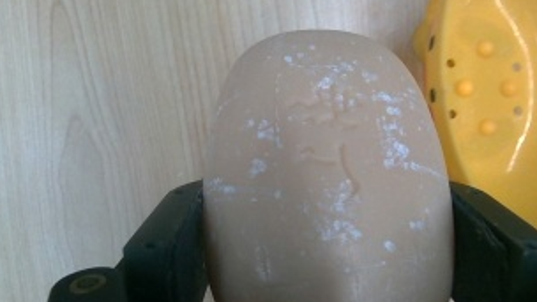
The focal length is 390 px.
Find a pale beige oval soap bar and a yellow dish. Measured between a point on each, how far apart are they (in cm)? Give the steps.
Pale beige oval soap bar: at (327, 205), depth ≈ 7.2 cm
Yellow dish: at (520, 39), depth ≈ 18.8 cm
Difference in the image plane ≈ 13.1 cm
Depth difference = 18.8 - 7.2 = 11.6 cm
Distance = sqrt(difference in the image plane^2 + depth difference^2) = sqrt(13.1^2 + 11.6^2) = 17.5 cm
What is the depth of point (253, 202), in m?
0.076
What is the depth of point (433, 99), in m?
0.163
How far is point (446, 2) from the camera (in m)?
0.158
